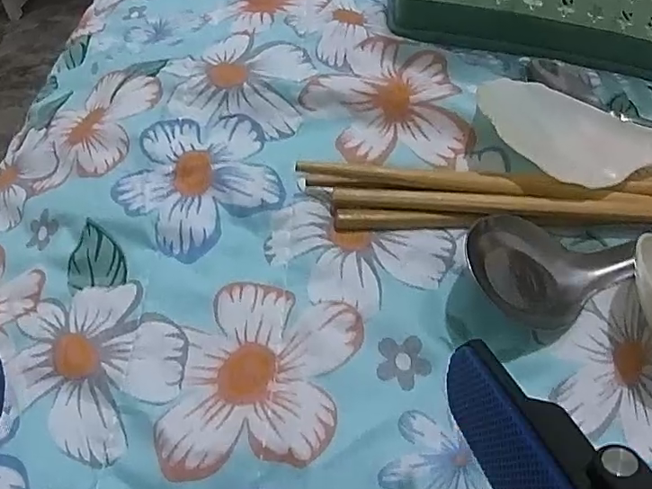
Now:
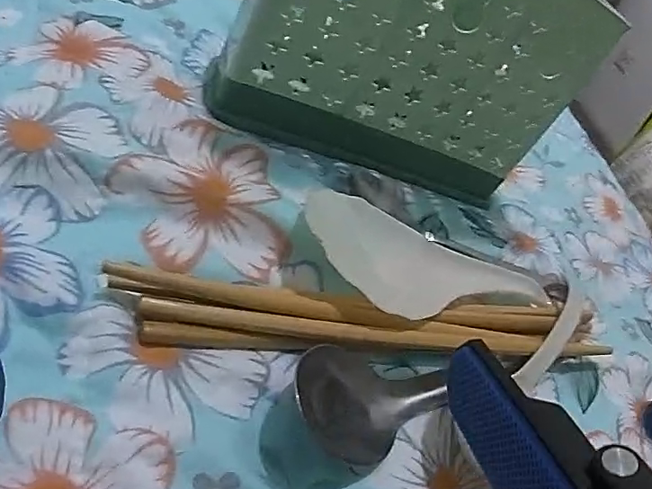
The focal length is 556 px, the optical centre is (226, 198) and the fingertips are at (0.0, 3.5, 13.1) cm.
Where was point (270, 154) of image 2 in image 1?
[449, 56]
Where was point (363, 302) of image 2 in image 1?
[543, 176]
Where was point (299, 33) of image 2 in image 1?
out of view
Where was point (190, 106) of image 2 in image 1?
[369, 27]
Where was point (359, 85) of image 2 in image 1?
out of view
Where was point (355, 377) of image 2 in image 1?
[536, 245]
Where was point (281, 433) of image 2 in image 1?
[466, 302]
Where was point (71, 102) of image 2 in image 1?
[262, 42]
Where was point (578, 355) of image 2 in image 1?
out of view
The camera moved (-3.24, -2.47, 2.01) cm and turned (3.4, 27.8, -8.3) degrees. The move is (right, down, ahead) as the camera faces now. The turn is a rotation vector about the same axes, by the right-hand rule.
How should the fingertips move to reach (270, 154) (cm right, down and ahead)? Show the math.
Same point in image 1: (449, 56)
Lens distortion: too large to triangulate
Depth by eye ≈ 24.7 cm
Right of the camera = (x − centre x) × depth / focal length = (270 − 226) × 24.7 / 556 = 2.0 cm
Down from the camera = (y − centre y) × depth / focal length = (154 − 198) × 24.7 / 556 = -2.0 cm
From the fingertips = (right, down, depth) − fingertips = (2.0, -2.0, 24.7) − (0.0, 3.5, 13.1) = (2.0, -5.5, 11.6) cm
Between the fingers? no
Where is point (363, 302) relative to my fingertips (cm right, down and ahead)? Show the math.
Same point in image 1: (543, 176)
Lens distortion: too large to triangulate
Depth by eye ≈ 20.0 cm
Right of the camera ≈ 5.1 cm
Down from the camera ≈ 3.9 cm
From the fingertips = (right, down, depth) − fingertips = (5.1, 3.9, 20.0) − (0.0, 3.5, 13.1) = (5.1, 0.4, 6.9) cm
Between the fingers? no
